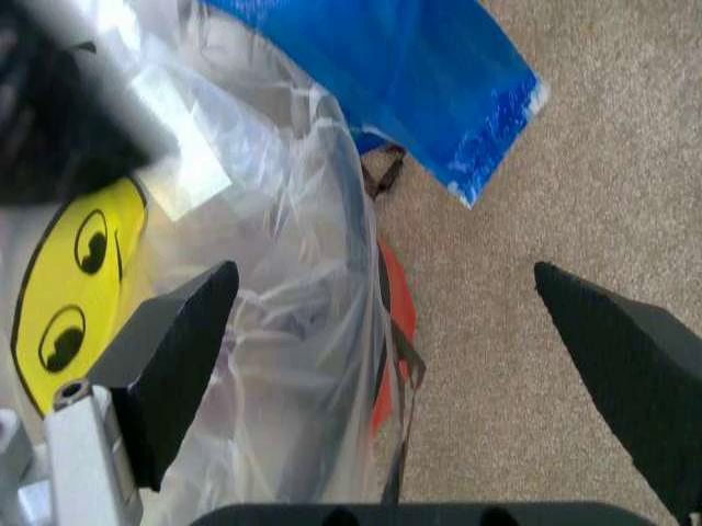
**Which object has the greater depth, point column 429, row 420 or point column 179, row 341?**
Point column 429, row 420

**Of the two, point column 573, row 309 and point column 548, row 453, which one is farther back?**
Point column 548, row 453

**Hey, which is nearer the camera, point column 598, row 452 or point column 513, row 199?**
Point column 598, row 452

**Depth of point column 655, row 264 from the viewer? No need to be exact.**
30 cm

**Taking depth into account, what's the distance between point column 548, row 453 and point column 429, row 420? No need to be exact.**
11 cm

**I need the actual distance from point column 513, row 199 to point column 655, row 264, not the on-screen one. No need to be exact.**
12 cm

